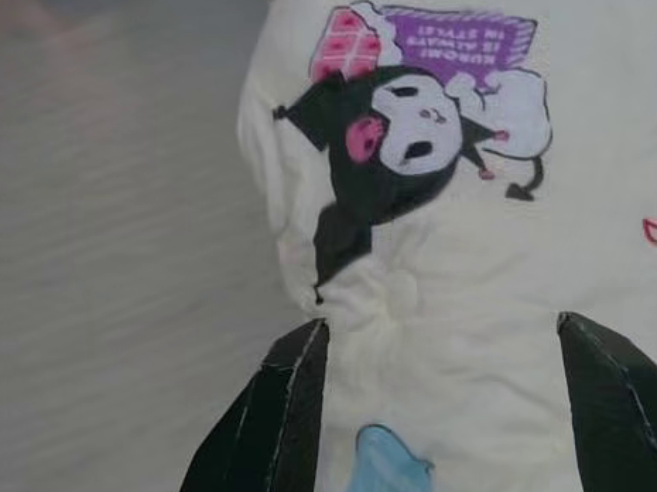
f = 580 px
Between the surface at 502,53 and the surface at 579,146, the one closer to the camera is the surface at 579,146.
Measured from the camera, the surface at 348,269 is 17 in away.
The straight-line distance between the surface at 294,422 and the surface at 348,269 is 14 in.
